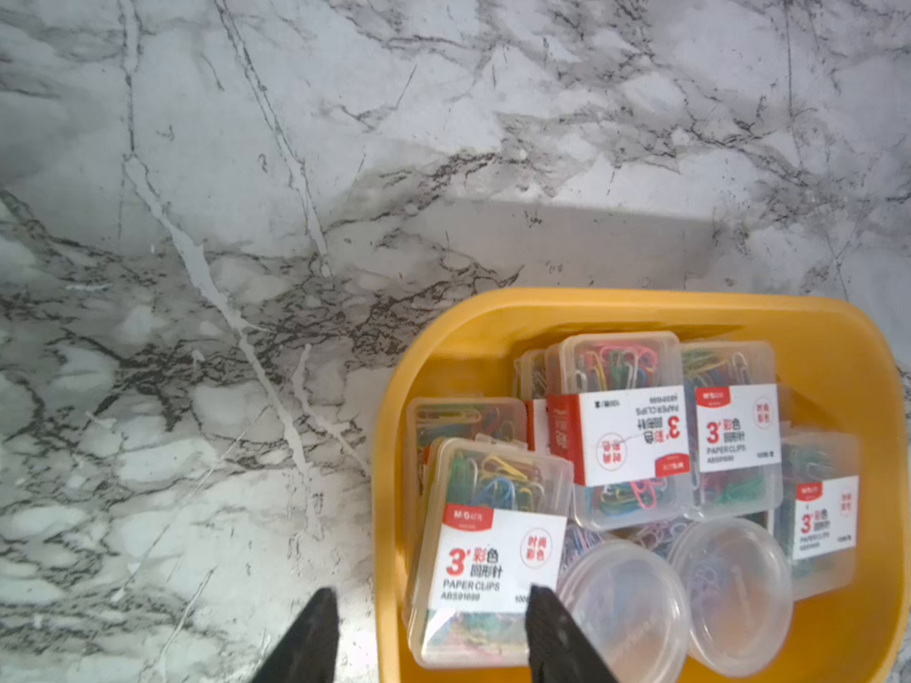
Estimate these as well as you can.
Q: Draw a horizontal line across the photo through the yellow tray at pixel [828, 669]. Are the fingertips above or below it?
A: Above
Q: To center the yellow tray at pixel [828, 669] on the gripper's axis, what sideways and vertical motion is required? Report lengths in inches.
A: Right: 7.0 inches / down: 4.1 inches
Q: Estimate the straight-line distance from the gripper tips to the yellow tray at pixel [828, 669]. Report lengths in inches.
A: Approximately 8.3 inches
